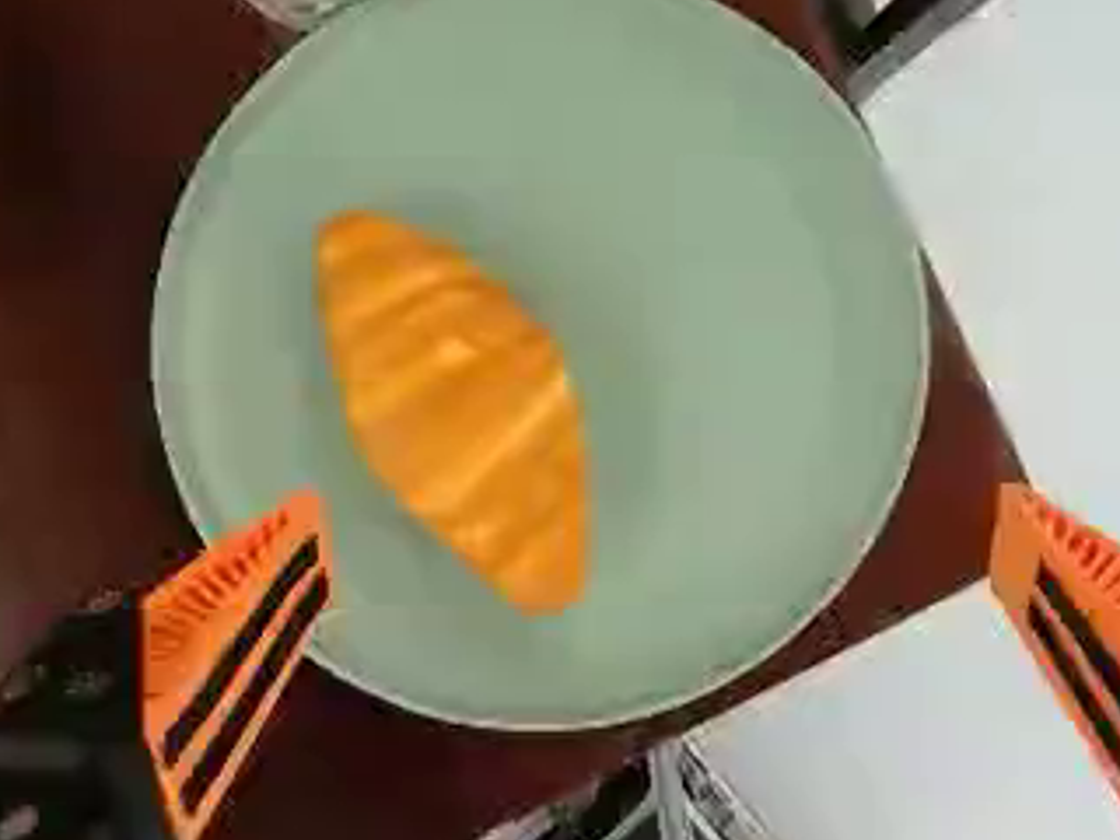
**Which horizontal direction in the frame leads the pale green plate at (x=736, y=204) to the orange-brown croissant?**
left

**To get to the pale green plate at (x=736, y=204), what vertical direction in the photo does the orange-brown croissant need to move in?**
up

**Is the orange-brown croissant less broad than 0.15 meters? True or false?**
true

